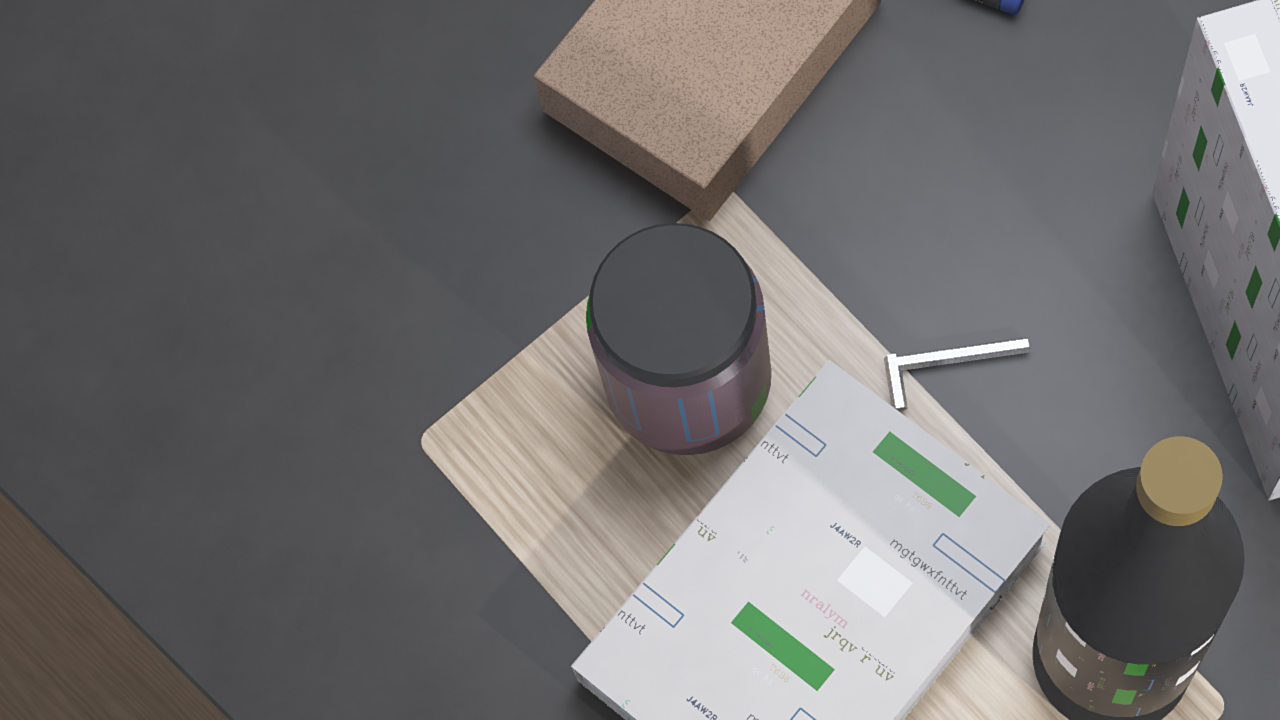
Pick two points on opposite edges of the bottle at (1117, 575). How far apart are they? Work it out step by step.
Real size ≈ 7.4 cm
Edges: (1053, 559), (1231, 604)
Size in pixels = √((1231 − 1053)² + (604 − 559)²) = 184 px
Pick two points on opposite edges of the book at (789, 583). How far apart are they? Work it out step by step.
Real size ≈ 13.6 cm
Edges: (701, 511), (924, 693)
Size in pixels = √((924 − 701)² + (693 − 511)²) = 288 px
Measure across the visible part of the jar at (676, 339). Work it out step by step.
Real size ≈ 8.2 cm
Edges: (592, 349), (766, 329)
Size in pixels = √((766 − 592)² + (349 − 329)²) = 175 px
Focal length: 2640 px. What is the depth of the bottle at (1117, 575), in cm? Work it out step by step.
Distance from the camera = focal length × real size / size in pixels = 2640 × 7.4 / 184 = 106.2 cm
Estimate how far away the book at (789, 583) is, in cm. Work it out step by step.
Distance from the camera = focal length × real size / size in pixels = 2640 × 13.6 / 288 = 124.7 cm
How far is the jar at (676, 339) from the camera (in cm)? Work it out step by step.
Distance from the camera = focal length × real size / size in pixels = 2640 × 8.2 / 175 = 123.7 cm
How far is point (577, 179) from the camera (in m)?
1.368
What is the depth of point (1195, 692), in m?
1.253
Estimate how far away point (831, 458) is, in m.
1.271
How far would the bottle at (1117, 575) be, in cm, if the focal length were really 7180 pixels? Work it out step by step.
Distance from the camera = focal length × real size / size in pixels = 7180 × 7.4 / 184 = 288.8 cm
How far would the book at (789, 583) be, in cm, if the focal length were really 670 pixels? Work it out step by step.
Distance from the camera = focal length × real size / size in pixels = 670 × 13.6 / 288 = 31.6 cm
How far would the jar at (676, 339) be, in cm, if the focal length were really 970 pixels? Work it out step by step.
Distance from the camera = focal length × real size / size in pixels = 970 × 8.2 / 175 = 45.5 cm
